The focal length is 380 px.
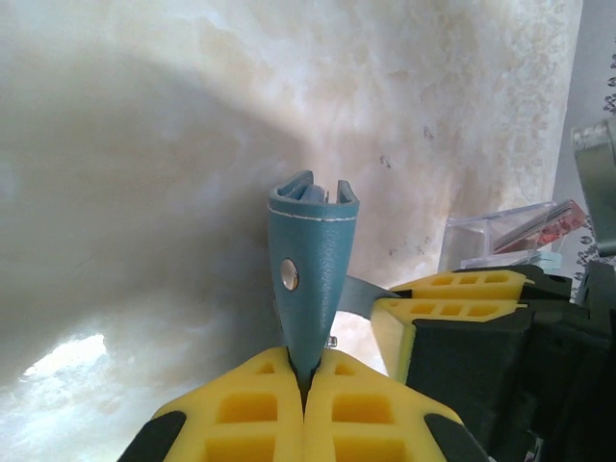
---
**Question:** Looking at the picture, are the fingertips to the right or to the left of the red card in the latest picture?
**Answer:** Left.

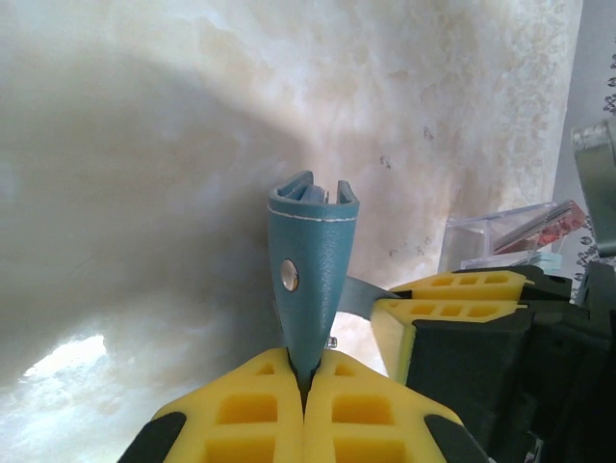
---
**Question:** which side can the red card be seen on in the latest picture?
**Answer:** Right.

